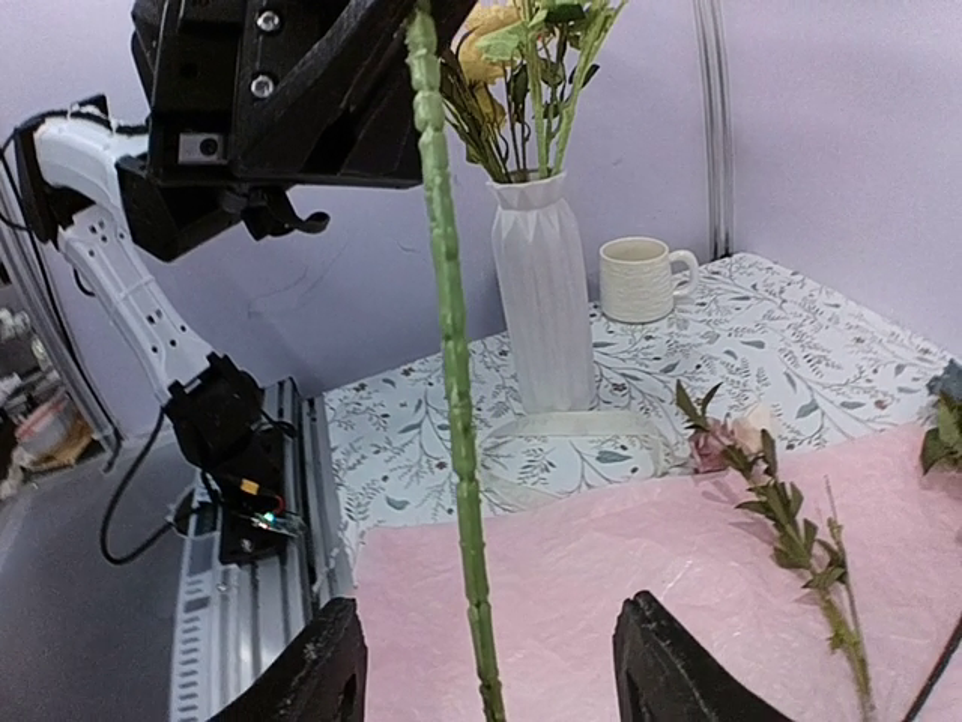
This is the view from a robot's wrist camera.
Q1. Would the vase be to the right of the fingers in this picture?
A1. yes

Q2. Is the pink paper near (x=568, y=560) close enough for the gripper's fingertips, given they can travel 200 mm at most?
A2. no

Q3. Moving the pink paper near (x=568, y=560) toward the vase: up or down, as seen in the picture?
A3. up

